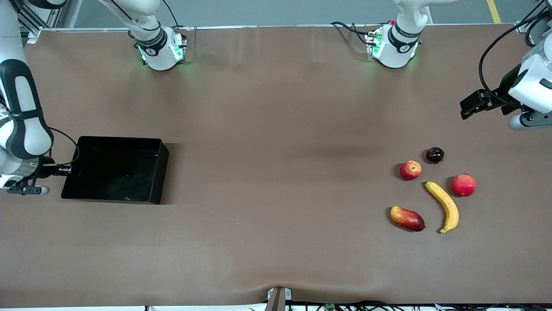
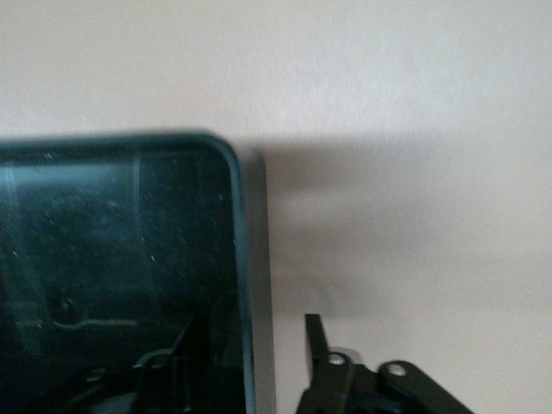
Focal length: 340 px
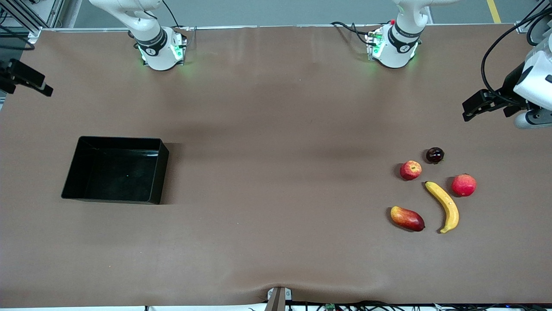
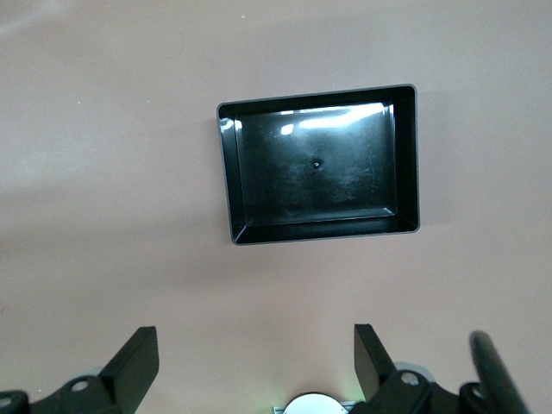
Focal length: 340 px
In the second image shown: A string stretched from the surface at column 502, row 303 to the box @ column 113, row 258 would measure 24 cm.
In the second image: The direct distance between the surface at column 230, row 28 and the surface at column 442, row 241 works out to 17 cm.
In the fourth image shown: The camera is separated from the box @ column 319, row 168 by 65 cm.
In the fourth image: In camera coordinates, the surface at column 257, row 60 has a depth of 62 cm.
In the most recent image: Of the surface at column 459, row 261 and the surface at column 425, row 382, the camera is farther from the surface at column 459, row 261.
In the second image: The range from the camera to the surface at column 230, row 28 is 19 cm.
